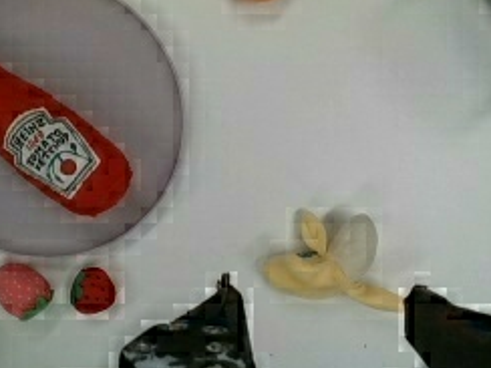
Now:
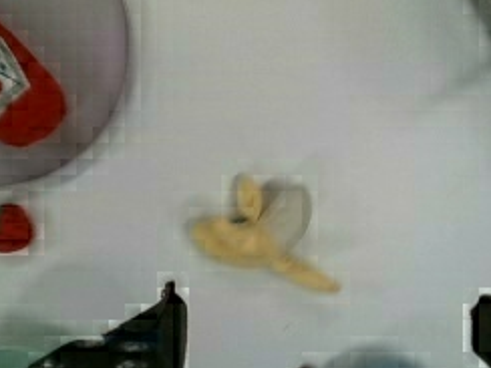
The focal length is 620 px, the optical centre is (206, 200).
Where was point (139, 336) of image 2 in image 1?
on the gripper
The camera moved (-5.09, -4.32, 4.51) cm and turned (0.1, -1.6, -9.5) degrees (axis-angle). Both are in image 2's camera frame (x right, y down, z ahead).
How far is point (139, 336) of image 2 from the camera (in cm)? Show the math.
Same point in image 1: it moves with the camera, so can't triangulate
Estimated depth ≈ 12.8 cm
